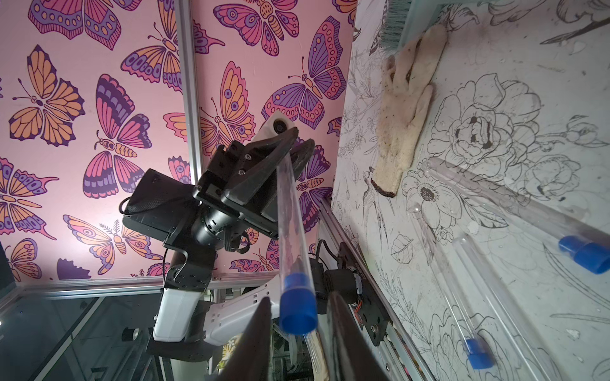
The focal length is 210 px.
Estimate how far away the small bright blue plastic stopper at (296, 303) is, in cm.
8.4
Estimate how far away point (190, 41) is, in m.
0.501
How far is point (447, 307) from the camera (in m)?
0.240
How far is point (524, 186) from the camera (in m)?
0.172
